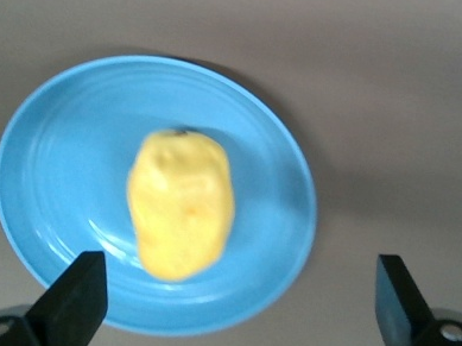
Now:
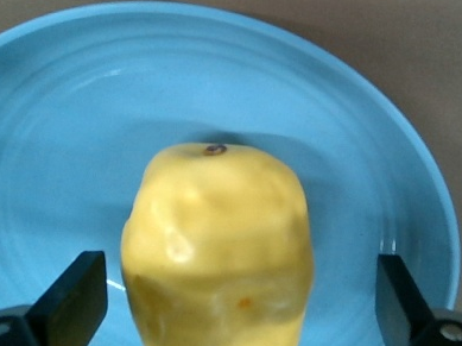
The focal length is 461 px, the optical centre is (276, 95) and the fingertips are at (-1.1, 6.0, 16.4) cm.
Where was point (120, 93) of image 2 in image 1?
[128, 102]
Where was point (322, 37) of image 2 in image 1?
[237, 74]
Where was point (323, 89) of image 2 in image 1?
[242, 104]
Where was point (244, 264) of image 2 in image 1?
[192, 191]
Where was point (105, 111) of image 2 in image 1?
[119, 112]
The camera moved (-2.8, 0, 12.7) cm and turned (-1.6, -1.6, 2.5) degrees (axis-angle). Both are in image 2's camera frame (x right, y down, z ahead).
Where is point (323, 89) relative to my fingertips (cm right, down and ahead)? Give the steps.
Same point in image 1: (242, 104)
Lens distortion: small
With the camera's turn undone = (242, 104) rotated by (1.6, 1.6, -2.5) degrees = (255, 92)
Shift in x = 255 - 323 = -68 px
Pixels from centre = 255 - 276 = -21 px
Depth = (focal length · move right - pixels from centre · move ahead) / shift = (461 · (-2.8) - (-21) · 12.7) / (-68) = (-1290.8 - (-266.7)) / (-68) = -1024.1 / (-68) = 15.1 cm
Right of the camera = (x - centre x) · depth / focal length = (323 - 276) · 15.1 / 461 = 1.5 cm
Down from the camera = (y - centre y) · depth / focal length = (89 - 95) · 15.1 / 461 = -0.2 cm
From the fingertips = (right, down, depth) - fingertips = (1.5, -0.2, 15.1) - (-1.1, 6.0, 16.4) = (2.6, -6.2, -1.3) cm
Is that point where the fingertips would close? no
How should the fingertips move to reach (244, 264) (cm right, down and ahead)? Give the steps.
Same point in image 1: (192, 191)
Lens distortion: small
With the camera's turn undone = (192, 191) rotated by (1.6, 1.6, -2.5) degrees = (210, 180)
Shift in y = 180 - 264 = -84 px
Pixels from centre = 180 - 95 = 85 px
Depth = (focal length · move down - pixels from centre · move ahead) / shift = (461 · 0 - 85 · 12.7) / (-84) = (0 - 1079.5) / (-84) = -1079.5 / (-84) = 12.9 cm
Right of the camera = (x - centre x) · depth / focal length = (244 - 276) · 12.9 / 461 = -0.9 cm
Down from the camera = (y - centre y) · depth / focal length = (264 - 95) · 12.9 / 461 = 4.7 cm
From the fingertips = (right, down, depth) - fingertips = (-0.9, 4.7, 12.9) - (-1.1, 6.0, 16.4) = (0.2, -1.3, -3.5) cm
Is that point where the fingertips would close? maybe
